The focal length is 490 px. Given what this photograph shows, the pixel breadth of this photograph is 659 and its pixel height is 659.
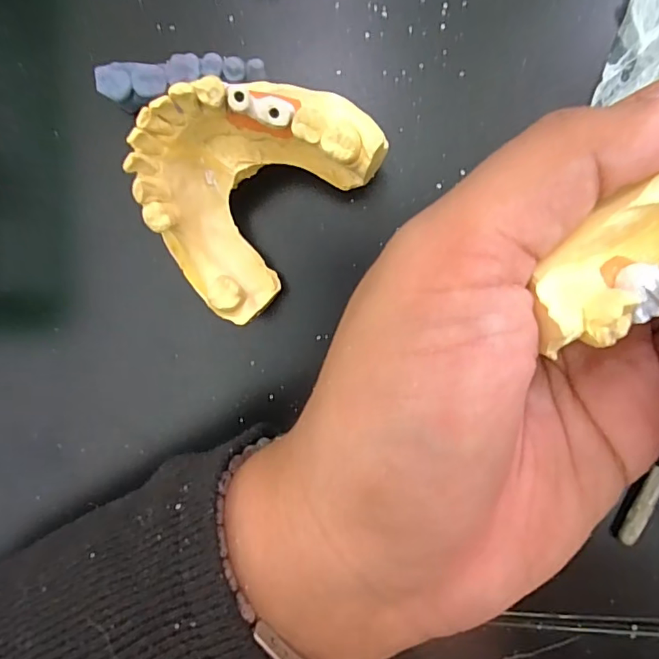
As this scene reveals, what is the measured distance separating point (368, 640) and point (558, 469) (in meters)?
0.052

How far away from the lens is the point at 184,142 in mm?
139

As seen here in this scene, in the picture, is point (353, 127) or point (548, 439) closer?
point (548, 439)

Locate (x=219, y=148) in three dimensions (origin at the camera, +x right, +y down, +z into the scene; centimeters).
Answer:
(-3.3, -5.4, 14.6)

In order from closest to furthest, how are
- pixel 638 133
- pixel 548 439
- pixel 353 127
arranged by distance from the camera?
pixel 638 133
pixel 548 439
pixel 353 127

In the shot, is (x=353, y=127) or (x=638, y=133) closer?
(x=638, y=133)

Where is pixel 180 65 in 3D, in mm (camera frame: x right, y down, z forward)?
(-46, -82, 151)

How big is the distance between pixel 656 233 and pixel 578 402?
0.121 ft

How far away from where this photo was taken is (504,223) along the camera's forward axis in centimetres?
7.8

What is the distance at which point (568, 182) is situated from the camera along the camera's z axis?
7.9 centimetres

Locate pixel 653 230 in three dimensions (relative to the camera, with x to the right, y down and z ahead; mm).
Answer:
(62, -19, 93)

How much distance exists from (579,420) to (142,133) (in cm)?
12.7

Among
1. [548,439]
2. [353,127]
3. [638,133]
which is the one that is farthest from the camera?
[353,127]

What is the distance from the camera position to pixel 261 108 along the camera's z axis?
0.434 feet

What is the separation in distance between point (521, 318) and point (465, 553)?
45mm

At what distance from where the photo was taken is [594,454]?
103mm

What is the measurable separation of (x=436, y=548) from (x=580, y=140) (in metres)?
0.072

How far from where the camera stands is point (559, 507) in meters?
0.100

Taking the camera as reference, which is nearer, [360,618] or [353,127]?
[360,618]

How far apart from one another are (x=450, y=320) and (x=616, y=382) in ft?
0.166

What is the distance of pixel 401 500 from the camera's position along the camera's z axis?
0.081 meters

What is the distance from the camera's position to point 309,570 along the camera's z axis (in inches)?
3.54

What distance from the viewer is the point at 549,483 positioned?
0.100 metres
